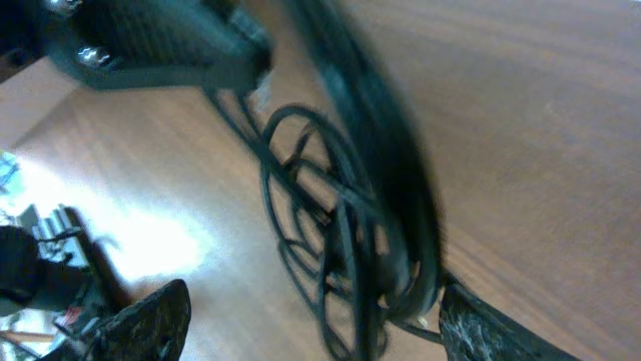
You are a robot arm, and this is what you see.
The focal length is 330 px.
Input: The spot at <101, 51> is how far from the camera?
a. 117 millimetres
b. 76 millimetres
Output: a.
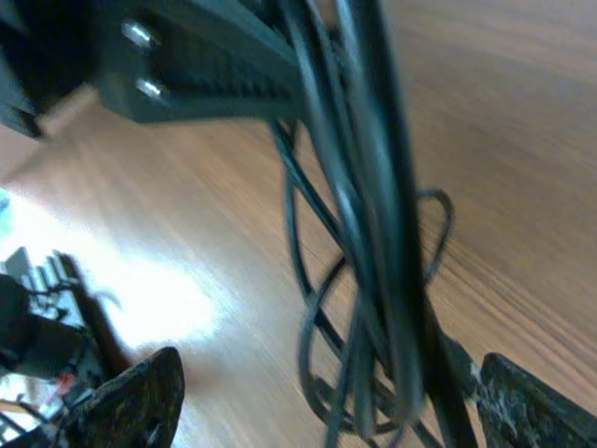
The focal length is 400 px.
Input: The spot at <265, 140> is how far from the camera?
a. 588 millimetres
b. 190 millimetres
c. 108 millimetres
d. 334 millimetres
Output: a.
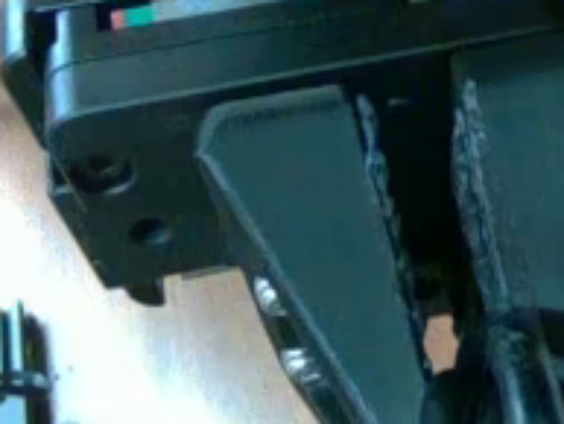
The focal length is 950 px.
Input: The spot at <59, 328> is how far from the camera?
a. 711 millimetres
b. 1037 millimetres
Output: a.
